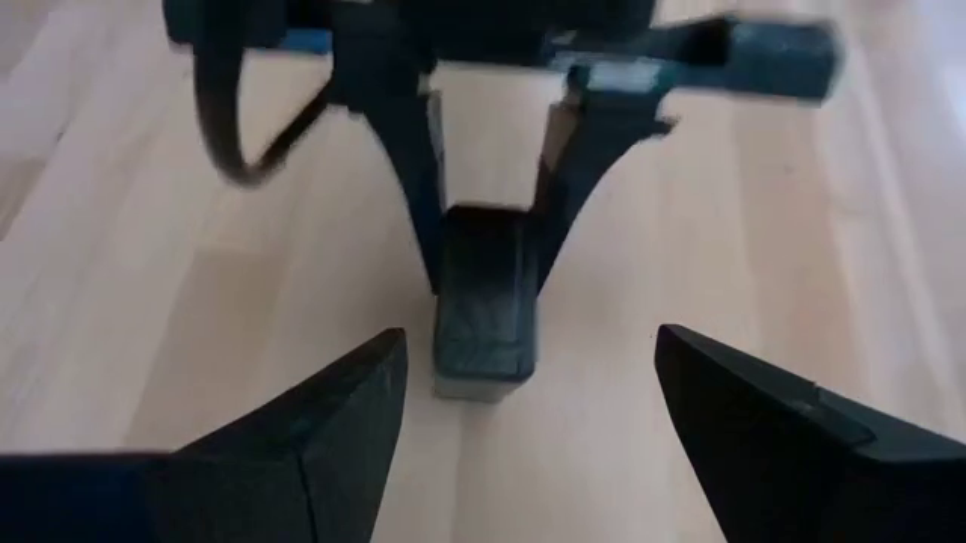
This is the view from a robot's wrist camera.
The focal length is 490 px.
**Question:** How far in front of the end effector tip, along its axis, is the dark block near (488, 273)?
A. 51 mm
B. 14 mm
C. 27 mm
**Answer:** A

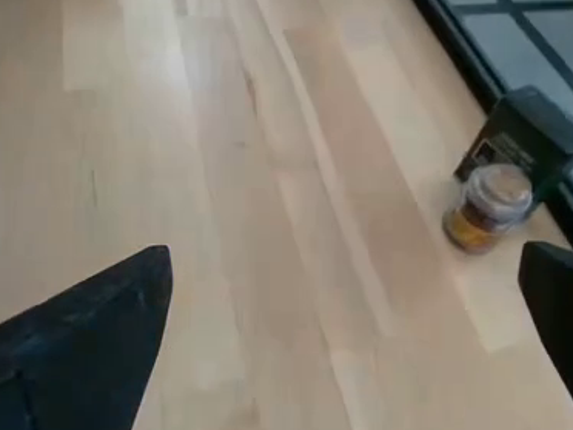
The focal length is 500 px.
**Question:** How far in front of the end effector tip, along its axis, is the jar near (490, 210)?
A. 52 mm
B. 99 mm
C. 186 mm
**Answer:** C

